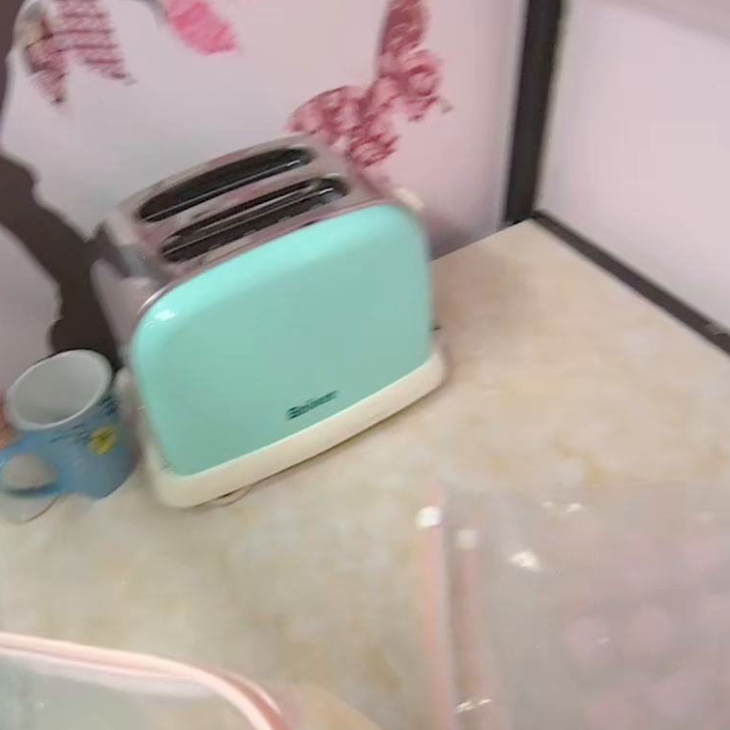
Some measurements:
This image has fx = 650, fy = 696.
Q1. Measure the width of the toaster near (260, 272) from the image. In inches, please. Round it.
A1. About 9 inches.

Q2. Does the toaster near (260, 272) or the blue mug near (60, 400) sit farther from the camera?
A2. The blue mug.

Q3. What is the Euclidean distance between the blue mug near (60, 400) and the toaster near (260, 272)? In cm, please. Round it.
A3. About 21 centimeters.

